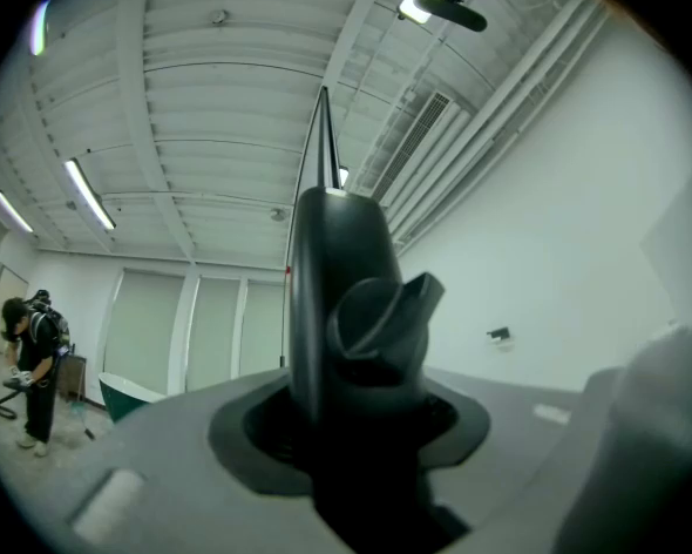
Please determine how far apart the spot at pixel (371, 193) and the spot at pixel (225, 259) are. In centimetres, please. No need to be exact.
~235 centimetres
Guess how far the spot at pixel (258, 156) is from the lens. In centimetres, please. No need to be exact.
~132 centimetres
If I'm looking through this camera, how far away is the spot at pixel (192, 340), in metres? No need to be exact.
~2.00 metres
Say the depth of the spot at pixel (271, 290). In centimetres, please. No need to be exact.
~283 centimetres
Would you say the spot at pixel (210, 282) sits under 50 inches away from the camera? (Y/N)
N
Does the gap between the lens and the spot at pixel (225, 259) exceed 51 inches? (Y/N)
Y
